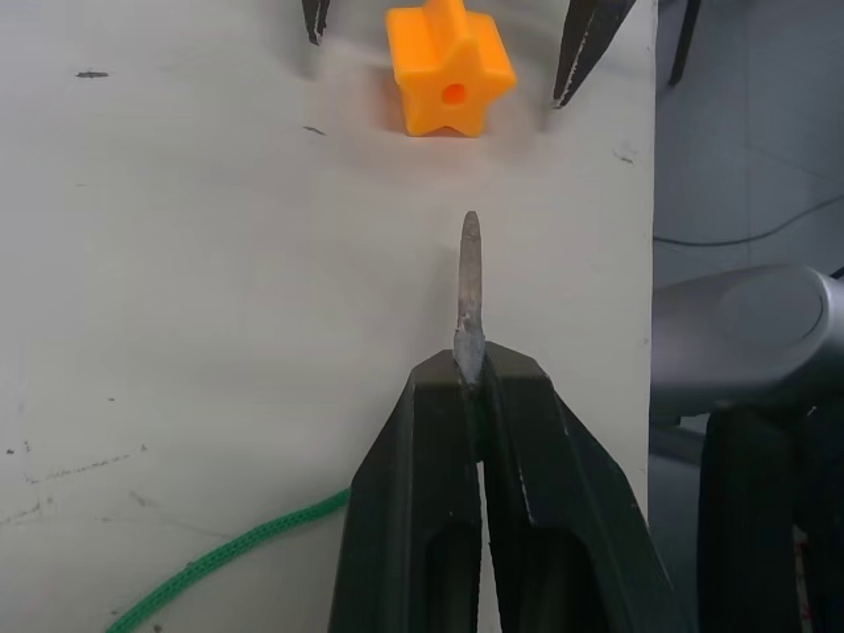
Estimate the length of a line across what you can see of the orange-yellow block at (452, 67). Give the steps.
Actual size ~ 3.2 cm
Endpoints: (395, 81), (506, 55)
Size in the image = sqrt((506 - 395)**2 + (81 - 55)**2) = 114 px
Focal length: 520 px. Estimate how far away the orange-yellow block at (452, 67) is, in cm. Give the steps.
Depth = focal length * actual size / size in the image = 520 * 3.2 / 114 = 14.6 cm
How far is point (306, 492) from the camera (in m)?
0.103
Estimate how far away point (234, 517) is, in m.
0.099
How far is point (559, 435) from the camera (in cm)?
6.8
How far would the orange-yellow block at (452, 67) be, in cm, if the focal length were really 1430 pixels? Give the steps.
Depth = focal length * actual size / size in the image = 1430 * 3.2 / 114 = 40.1 cm
